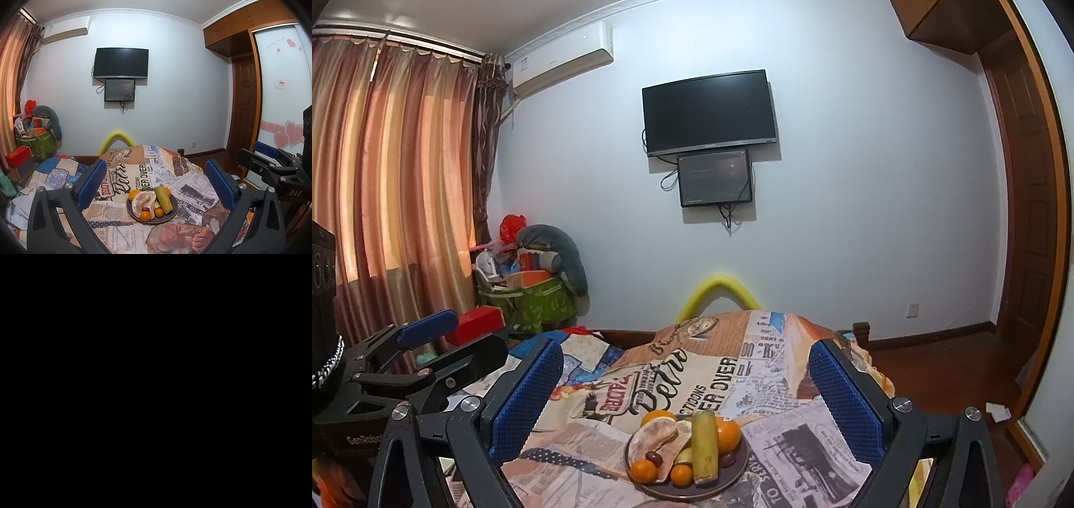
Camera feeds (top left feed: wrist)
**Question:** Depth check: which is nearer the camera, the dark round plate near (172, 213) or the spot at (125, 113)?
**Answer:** the dark round plate near (172, 213)

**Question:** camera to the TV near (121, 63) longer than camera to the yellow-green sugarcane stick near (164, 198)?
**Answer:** yes

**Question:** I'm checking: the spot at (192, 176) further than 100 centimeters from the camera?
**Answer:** no

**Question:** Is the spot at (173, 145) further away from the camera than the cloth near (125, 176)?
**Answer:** yes

